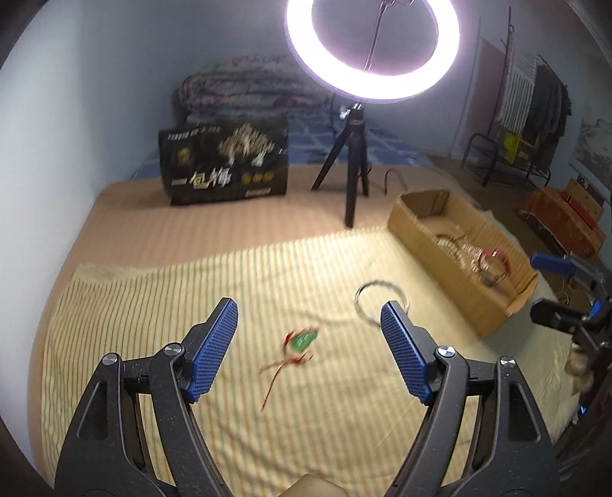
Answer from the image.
lens-to-pendant located at x=302, y=341 distance - 23.9 cm
depth at the point at x=295, y=111 - 101.1 cm
camera range to the point at x=183, y=296 - 26.2 cm
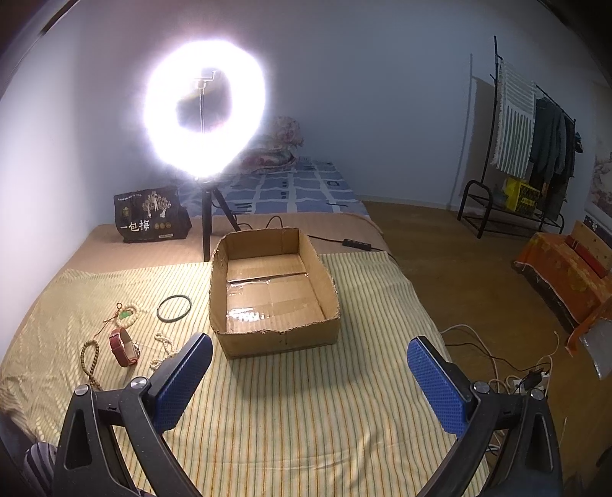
lens-to-point at x=367, y=425 distance - 22.8 cm
depth at the point at x=401, y=220 - 159.4 cm
camera range to the yellow striped cloth located at x=306, y=401 - 25.8 cm
